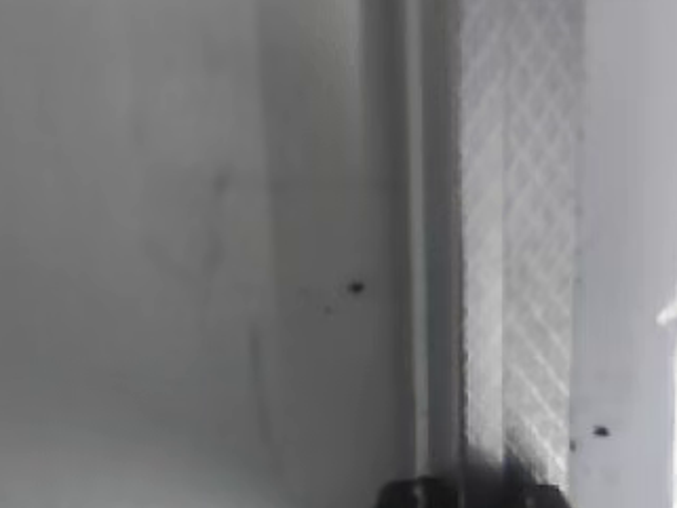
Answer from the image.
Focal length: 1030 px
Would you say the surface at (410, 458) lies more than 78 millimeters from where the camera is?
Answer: yes
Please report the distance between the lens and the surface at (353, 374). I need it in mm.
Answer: about 116 millimeters
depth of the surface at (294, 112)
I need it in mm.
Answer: about 107 millimeters
